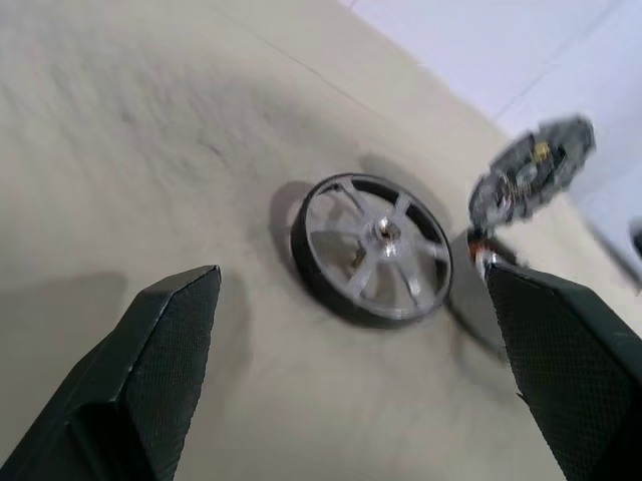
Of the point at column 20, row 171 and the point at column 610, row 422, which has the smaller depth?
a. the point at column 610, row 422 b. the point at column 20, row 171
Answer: a
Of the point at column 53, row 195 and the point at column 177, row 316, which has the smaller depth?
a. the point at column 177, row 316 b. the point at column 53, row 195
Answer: a
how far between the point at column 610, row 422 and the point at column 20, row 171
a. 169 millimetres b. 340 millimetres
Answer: a
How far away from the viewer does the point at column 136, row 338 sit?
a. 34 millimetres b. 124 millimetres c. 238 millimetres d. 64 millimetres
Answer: d
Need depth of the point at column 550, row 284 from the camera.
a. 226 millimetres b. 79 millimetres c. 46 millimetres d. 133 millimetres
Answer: b
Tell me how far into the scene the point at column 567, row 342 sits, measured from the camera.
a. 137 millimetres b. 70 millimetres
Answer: b
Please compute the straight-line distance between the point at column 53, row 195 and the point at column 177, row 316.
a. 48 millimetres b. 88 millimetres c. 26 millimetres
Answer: b
